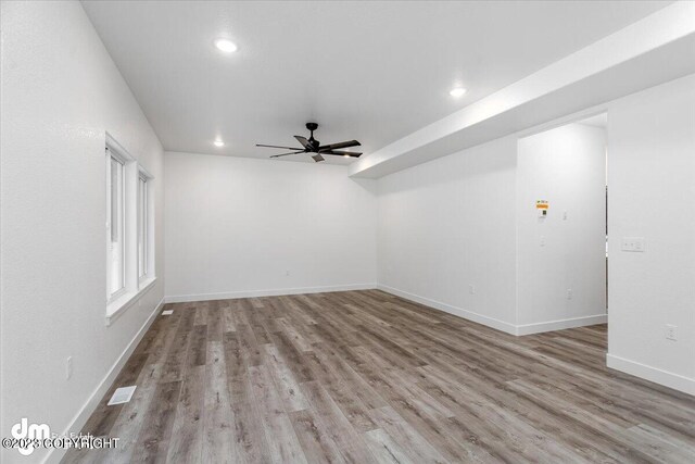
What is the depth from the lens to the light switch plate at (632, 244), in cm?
304.1
